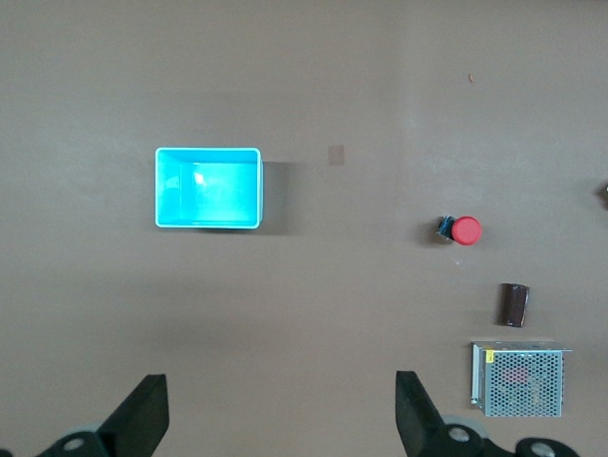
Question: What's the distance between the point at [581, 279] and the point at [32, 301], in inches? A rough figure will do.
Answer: around 34 in

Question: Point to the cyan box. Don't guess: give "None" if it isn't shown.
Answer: [207, 222]

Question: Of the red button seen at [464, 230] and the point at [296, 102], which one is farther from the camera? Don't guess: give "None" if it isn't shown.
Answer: the point at [296, 102]

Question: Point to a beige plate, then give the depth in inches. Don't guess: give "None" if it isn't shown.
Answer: None

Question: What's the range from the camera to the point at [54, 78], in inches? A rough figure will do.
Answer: around 24 in

